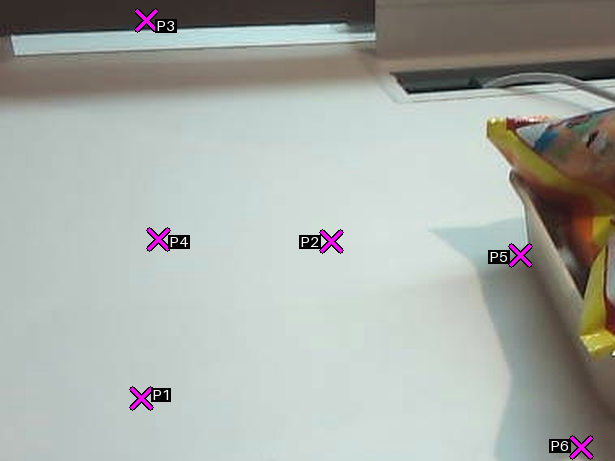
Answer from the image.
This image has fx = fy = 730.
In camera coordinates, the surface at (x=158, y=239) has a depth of four hundred twenty-one millimetres.
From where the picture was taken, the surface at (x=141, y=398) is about three hundred sixteen millimetres away.
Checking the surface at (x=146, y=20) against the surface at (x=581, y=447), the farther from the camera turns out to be the surface at (x=146, y=20).
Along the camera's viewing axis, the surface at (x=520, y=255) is four hundred millimetres out.
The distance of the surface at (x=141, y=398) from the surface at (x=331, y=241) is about one hundred forty-four millimetres.
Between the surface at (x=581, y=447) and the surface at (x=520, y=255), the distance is one hundred thirty-eight millimetres.
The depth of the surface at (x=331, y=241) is four hundred sixteen millimetres.
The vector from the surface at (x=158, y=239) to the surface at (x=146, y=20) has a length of three hundred fifteen millimetres.
